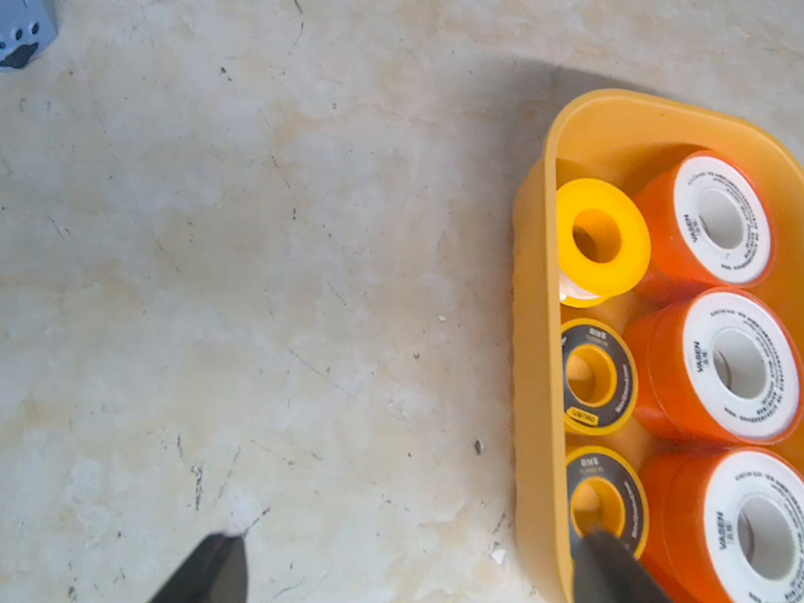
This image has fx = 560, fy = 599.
Prompt: After going 120 mm forward, am I still short of the white-and-orange spool near <703, 211>?
Response: Yep

Prompt: How distant is the black-and-yellow spool near <597, 360> from the gripper fingertips? Give it in millimeters.
Response: 217

Prompt: I need to line up with the white-and-orange spool near <703, 211>. How far sideways? Give it in millimeters. Positive means right.
Response: 154

